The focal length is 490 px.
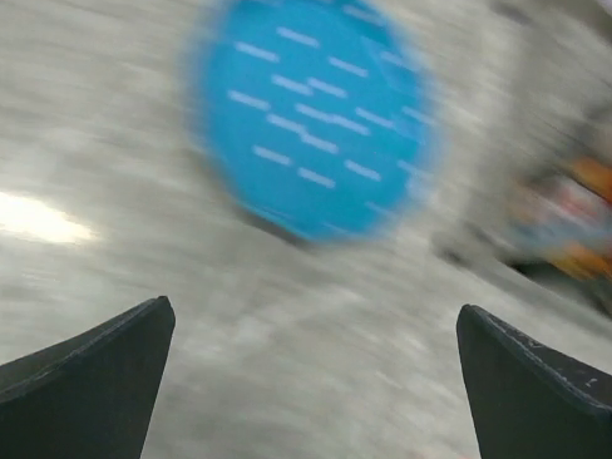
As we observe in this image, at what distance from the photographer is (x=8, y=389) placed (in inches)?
3.22

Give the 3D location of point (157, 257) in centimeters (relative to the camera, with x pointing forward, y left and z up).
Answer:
(31.8, 9.4, -1.8)

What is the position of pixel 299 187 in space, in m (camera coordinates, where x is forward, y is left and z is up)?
(0.355, 0.005, 0.030)

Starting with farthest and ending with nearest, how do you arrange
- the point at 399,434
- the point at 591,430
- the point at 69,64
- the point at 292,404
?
the point at 399,434
the point at 292,404
the point at 69,64
the point at 591,430

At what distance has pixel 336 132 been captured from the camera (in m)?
0.374

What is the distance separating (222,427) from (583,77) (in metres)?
0.500

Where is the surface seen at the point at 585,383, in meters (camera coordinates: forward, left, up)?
(0.082, -0.049, -0.027)

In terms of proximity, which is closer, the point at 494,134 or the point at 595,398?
the point at 595,398

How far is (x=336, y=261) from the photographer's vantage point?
0.373 m

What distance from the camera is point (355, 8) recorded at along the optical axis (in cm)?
38.2

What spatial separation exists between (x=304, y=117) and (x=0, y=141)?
0.190 metres

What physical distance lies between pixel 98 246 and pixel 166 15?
15.9 cm

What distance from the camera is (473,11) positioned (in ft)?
1.524

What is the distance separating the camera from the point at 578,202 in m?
0.376

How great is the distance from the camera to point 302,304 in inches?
14.07

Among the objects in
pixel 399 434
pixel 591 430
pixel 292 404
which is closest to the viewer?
pixel 591 430

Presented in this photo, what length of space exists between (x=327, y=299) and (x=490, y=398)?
25.5 centimetres

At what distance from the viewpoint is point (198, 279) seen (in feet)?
1.074

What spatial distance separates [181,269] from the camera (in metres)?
0.323

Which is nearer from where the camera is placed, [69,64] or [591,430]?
[591,430]

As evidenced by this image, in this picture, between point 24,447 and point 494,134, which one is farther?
point 494,134

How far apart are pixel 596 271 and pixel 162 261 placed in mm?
302

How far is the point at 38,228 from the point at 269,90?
0.172 meters
